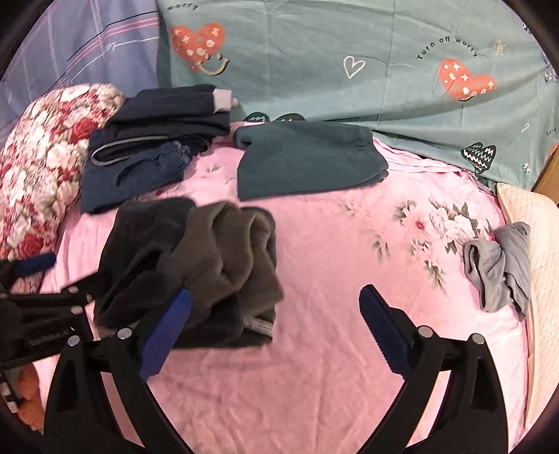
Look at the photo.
Question: Tell me the distance between the camera and pixel (284, 127). [centimetres] Digits only.
Answer: 36.7

Question: How far into the scene is pixel (408, 176), counting from the camera? [centimetres] Digits only.
Answer: 37.2

Question: Measure the straight-line distance from pixel (404, 197) to pixel (375, 305). [centimetres] Digits only.
Answer: 32.8

